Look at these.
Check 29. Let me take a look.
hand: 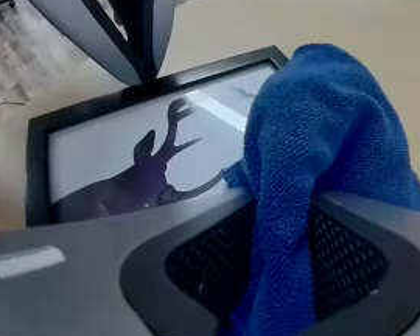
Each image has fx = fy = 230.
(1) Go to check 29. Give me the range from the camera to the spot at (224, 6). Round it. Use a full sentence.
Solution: The spot at (224, 6) has a depth from the camera of 24 cm.
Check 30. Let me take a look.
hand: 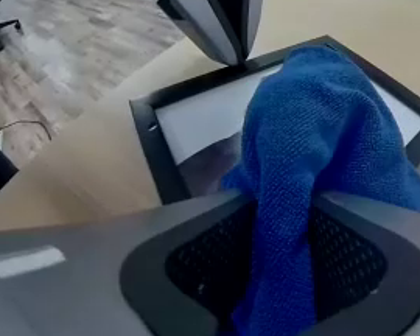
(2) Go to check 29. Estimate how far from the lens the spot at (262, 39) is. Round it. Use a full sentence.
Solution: The distance from the camera to the spot at (262, 39) is 21 cm.
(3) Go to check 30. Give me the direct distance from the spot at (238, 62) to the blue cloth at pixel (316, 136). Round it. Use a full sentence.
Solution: In the real scene, the spot at (238, 62) and the blue cloth at pixel (316, 136) are separated by 11 cm, point to point.
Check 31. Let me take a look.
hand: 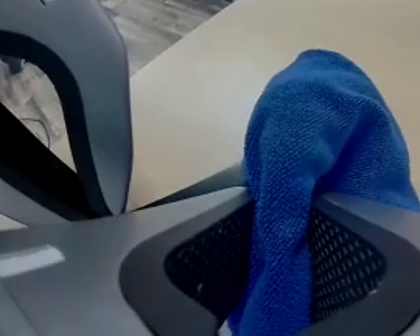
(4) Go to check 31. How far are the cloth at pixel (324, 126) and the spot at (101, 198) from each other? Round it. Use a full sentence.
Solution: The distance of the cloth at pixel (324, 126) from the spot at (101, 198) is about 10 cm.
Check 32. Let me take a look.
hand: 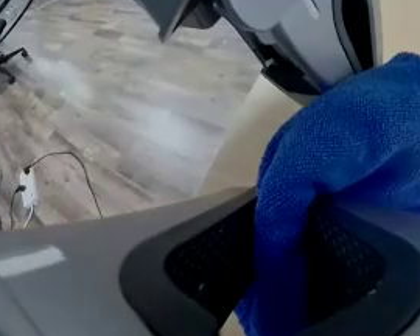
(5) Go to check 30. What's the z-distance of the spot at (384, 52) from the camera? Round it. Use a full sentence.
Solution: The z-distance from the camera to the spot at (384, 52) is 19 cm.
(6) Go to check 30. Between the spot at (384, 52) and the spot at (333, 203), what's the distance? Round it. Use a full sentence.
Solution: The Euclidean distance from the spot at (384, 52) to the spot at (333, 203) measures 23 cm.
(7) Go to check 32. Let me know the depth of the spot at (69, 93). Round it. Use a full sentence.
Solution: The camera sees the spot at (69, 93) at a depth of 158 cm.
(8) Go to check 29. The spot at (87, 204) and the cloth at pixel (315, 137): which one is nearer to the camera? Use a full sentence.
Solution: Of the spot at (87, 204) and the cloth at pixel (315, 137), nearest the camera position is the cloth at pixel (315, 137).
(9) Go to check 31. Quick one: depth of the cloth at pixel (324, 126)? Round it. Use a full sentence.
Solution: From where the picture was taken, the cloth at pixel (324, 126) is about 9 cm away.
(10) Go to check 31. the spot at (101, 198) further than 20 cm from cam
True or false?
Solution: false
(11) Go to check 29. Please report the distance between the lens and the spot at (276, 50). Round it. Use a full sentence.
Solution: The scene depth at the spot at (276, 50) is 18 cm.
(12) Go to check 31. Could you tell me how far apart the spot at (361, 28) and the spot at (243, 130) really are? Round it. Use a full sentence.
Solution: The direct distance between the spot at (361, 28) and the spot at (243, 130) works out to 18 cm.
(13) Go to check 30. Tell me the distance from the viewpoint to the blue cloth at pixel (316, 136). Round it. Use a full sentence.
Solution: Seen from the camera, the blue cloth at pixel (316, 136) lies at a depth of 9 cm.
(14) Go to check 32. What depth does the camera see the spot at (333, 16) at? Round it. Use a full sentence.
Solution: The estimated depth of the spot at (333, 16) from the camera is 6 cm.
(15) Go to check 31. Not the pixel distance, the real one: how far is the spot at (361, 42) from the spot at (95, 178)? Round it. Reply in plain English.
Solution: Straight-line distance, the spot at (361, 42) to the spot at (95, 178): 24 cm.
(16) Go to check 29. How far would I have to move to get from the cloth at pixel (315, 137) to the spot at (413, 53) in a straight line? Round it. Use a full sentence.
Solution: The real-world distance between the cloth at pixel (315, 137) and the spot at (413, 53) is approximately 24 cm.
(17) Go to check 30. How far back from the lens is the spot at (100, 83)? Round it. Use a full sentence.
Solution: The distance between the camera and the spot at (100, 83) comes out to 140 cm.
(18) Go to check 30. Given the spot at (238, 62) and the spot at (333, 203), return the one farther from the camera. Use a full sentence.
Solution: Out of the spot at (238, 62) and the spot at (333, 203), the one further from the camera is the spot at (238, 62).
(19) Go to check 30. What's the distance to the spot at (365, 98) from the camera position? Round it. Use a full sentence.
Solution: The distance between the lens and the spot at (365, 98) is 9 cm.
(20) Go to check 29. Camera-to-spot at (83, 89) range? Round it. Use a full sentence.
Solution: The estimated depth of the spot at (83, 89) from the camera is 19 cm.
